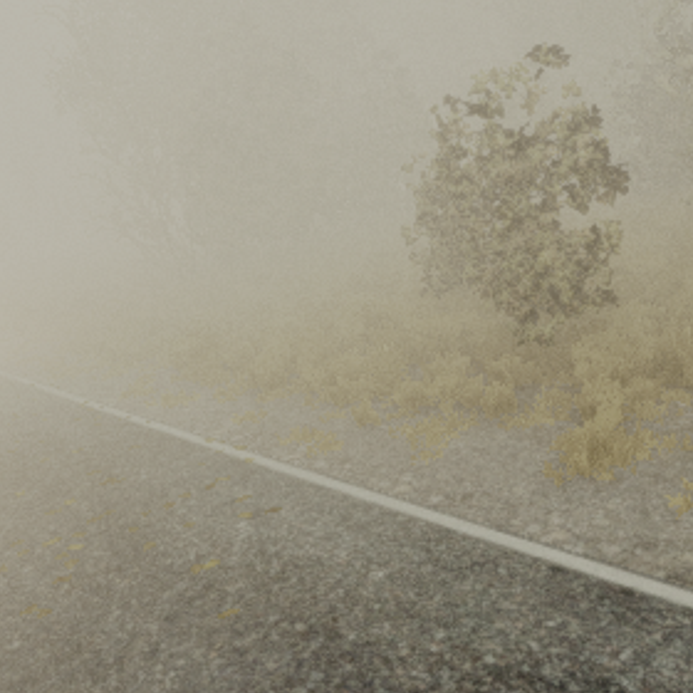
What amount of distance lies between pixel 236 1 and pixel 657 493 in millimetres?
32242

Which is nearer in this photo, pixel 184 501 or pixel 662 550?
pixel 662 550

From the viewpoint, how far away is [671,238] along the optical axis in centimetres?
1583

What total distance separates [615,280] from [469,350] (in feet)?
10.8

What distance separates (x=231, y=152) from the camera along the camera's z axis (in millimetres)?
27713

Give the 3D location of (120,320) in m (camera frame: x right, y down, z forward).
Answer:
(-5.05, -0.51, 18.97)

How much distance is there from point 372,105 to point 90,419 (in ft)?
67.3

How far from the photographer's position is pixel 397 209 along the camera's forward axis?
104 ft

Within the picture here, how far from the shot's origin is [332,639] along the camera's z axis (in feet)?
17.1

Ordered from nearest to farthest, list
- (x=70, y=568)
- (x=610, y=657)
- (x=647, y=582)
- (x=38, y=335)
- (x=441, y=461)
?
(x=610, y=657) < (x=647, y=582) < (x=70, y=568) < (x=441, y=461) < (x=38, y=335)

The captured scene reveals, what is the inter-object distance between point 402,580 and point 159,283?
73.2 ft

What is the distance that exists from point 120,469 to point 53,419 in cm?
381

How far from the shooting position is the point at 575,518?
6394 millimetres

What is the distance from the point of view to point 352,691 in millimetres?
4633

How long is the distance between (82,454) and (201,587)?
5.07 m

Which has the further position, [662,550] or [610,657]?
[662,550]

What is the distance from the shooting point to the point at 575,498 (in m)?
6.72

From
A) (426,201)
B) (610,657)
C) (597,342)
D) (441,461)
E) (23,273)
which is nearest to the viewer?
(610,657)

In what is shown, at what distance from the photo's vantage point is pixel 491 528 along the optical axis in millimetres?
6332

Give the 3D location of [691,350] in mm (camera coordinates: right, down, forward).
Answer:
(4220, 59, 9213)

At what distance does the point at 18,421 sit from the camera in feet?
44.4

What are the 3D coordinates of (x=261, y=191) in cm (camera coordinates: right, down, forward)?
(-270, -512, 2776)

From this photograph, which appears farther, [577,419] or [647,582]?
[577,419]
